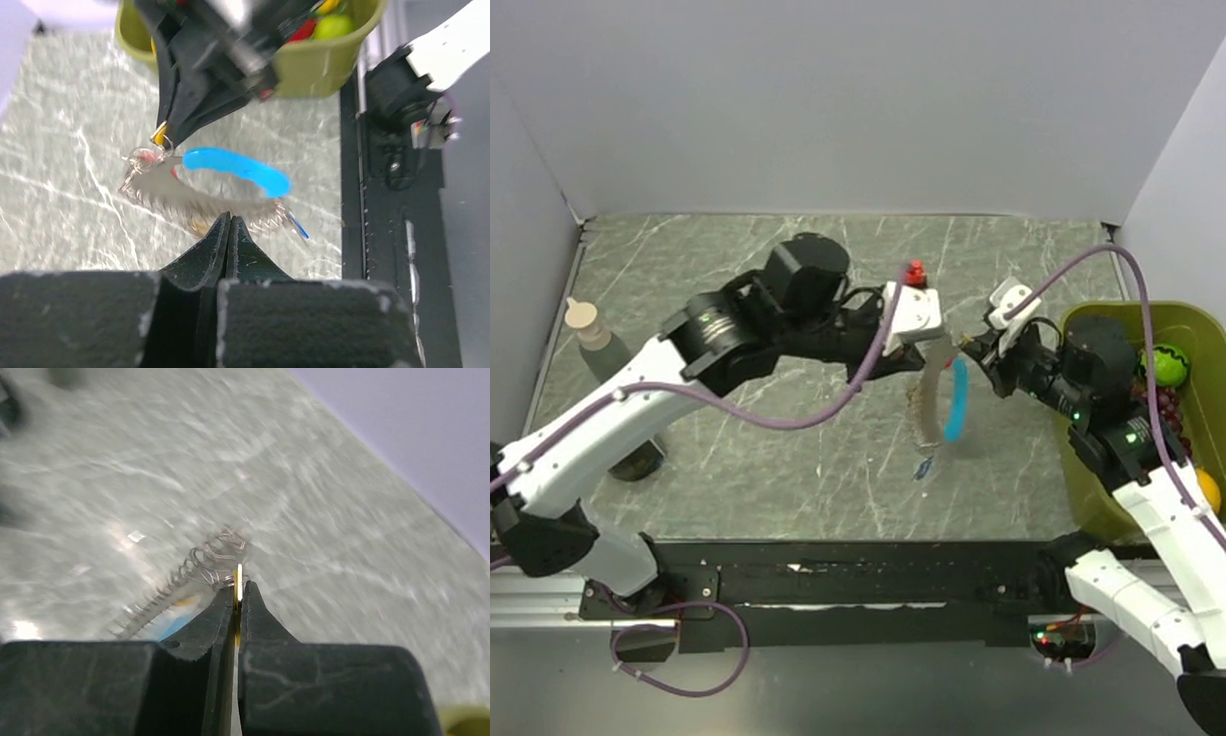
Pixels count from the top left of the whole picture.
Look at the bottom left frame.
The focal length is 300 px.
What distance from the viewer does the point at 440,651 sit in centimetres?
48.5

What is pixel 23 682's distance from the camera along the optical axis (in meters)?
0.03

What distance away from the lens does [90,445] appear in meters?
0.50

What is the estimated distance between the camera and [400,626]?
0.49 metres

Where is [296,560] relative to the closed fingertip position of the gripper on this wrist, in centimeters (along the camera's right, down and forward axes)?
(8.0, -0.3, 34.8)

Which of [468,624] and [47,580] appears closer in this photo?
[47,580]

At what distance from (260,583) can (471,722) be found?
0.954ft

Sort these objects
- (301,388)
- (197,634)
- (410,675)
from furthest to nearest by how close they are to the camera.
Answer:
(301,388), (197,634), (410,675)

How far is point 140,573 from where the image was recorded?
1.420 feet

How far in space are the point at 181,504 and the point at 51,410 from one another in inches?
11.23

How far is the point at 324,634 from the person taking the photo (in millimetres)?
455

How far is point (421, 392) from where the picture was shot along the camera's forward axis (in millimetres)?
526

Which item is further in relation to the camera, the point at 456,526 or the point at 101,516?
the point at 456,526

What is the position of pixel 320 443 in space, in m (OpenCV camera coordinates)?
(0.145, -0.223, 0.625)

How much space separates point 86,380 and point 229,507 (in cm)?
37.1

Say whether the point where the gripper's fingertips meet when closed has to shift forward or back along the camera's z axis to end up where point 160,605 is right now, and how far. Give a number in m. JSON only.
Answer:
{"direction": "forward", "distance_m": 0.271}

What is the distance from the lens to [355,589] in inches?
19.65

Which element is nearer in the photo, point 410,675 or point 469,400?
point 410,675

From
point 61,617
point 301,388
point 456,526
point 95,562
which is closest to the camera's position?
point 61,617

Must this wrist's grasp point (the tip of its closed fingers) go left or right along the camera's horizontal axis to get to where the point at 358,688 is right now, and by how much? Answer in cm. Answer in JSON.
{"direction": "right", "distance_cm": 1.7}

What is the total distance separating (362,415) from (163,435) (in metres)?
0.41

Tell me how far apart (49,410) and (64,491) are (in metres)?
0.17

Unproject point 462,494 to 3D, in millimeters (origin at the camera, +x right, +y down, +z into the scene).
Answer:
(405, -106, 569)

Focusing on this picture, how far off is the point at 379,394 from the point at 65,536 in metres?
0.61

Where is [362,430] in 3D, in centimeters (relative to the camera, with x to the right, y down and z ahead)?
(24.4, -26.2, 65.3)

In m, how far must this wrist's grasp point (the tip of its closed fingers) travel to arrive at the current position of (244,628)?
0.06

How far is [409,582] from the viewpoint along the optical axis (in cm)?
52.7
